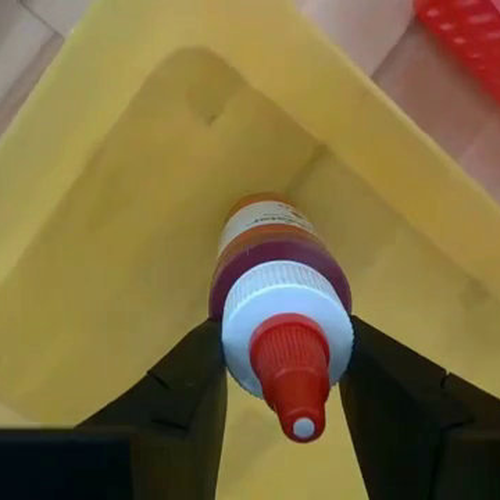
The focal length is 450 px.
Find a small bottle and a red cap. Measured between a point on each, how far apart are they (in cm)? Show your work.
Small bottle: pixel (278, 292), depth ≈ 9.0 cm
Red cap: pixel (288, 345), depth ≈ 8.3 cm
Difference across the image ≈ 0.9 cm
Depth difference = 9.0 - 8.3 = 0.7 cm
Distance = √(difference across the image² + depth difference²) = √(0.9² + 0.7²) = 1.1 cm
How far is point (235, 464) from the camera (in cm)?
21.3
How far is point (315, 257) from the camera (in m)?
0.104
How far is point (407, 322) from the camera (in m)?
0.204
